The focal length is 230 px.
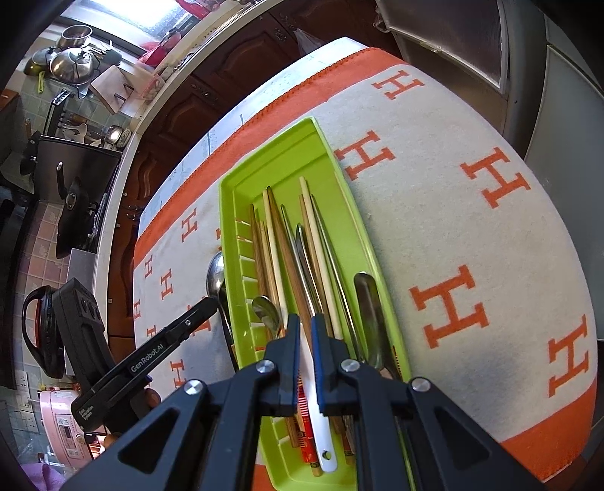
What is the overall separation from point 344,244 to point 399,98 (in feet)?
0.55

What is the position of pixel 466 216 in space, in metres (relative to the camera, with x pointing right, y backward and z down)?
(0.116, -0.133, -0.031)

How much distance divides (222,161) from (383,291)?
0.31 m

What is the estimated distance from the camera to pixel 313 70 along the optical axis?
271 millimetres

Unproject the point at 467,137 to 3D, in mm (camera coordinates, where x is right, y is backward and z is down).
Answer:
(139, -138, -104)

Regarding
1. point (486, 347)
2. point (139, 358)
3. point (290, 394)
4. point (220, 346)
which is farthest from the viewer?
point (220, 346)

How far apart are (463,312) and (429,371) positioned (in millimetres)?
45

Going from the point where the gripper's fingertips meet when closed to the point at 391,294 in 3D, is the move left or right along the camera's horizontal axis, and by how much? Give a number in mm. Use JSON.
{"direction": "right", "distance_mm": 61}

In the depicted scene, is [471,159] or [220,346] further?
[220,346]

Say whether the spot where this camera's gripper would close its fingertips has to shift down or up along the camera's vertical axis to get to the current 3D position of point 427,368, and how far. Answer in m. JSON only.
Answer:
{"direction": "down", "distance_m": 0.036}

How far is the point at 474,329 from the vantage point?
0.379 feet

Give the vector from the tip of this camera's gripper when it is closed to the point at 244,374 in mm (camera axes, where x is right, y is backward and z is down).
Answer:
(-22, 56, 4)

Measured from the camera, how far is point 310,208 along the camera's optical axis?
0.648 feet

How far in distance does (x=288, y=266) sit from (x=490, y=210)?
0.552 feet

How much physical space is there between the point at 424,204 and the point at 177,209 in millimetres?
387

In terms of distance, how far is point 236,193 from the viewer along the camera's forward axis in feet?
0.75

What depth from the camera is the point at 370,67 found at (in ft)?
0.69

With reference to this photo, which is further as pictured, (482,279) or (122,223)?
(122,223)

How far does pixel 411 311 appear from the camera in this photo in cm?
14.3

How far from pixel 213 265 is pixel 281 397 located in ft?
0.66

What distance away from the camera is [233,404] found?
5.7 centimetres

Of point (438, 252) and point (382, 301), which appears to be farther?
point (438, 252)

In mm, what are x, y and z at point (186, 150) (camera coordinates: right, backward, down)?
(-554, -903, -518)

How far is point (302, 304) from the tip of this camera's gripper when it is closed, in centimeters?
4.9

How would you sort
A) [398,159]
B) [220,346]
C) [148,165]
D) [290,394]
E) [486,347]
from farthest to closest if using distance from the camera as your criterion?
[148,165] > [220,346] > [398,159] > [486,347] > [290,394]

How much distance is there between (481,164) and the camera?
13.0 cm

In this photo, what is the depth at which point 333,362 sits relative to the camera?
8.2 cm
